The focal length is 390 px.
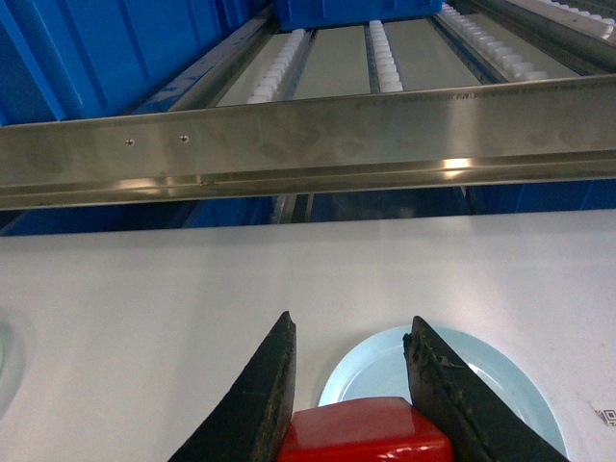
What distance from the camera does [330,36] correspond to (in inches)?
29.29

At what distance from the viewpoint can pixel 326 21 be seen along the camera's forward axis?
77.4 centimetres

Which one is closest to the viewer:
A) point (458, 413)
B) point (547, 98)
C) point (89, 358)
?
point (458, 413)

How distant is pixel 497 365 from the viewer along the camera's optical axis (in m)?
0.33

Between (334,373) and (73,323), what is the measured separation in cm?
30.0

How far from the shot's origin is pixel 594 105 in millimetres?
325

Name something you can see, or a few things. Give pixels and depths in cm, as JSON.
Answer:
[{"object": "white table", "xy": [145, 290], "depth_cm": 45.0}, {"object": "plain red brick", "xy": [366, 431], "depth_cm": 7.4}]

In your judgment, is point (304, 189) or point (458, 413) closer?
point (458, 413)

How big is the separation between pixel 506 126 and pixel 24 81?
1.446 feet

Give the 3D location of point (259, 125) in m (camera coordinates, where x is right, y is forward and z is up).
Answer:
(-0.051, 0.358, 0.105)

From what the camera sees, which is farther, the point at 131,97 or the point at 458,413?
the point at 131,97

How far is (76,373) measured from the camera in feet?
1.27

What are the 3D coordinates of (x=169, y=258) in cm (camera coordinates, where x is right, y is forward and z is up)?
(-18.0, 48.1, -2.4)

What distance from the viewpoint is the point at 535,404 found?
30.5 centimetres

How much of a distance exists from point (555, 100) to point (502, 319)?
0.20 meters

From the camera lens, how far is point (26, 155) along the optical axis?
15.70 inches

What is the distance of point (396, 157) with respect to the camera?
1.215ft

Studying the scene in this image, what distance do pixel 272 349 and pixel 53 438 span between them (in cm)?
38.0
